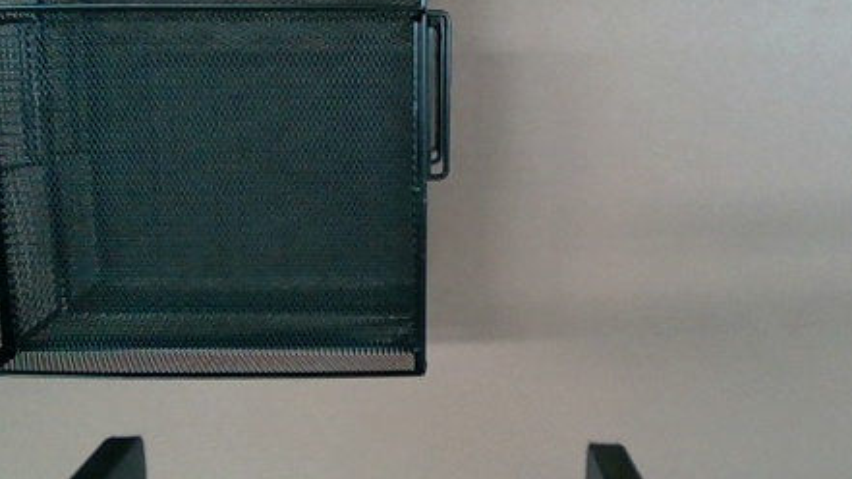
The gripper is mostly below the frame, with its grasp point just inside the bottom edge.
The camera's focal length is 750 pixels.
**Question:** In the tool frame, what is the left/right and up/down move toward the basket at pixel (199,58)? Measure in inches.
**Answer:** 5.5 in left and 4.2 in up.

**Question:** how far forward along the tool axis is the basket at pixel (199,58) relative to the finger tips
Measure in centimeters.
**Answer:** 37.4 cm.

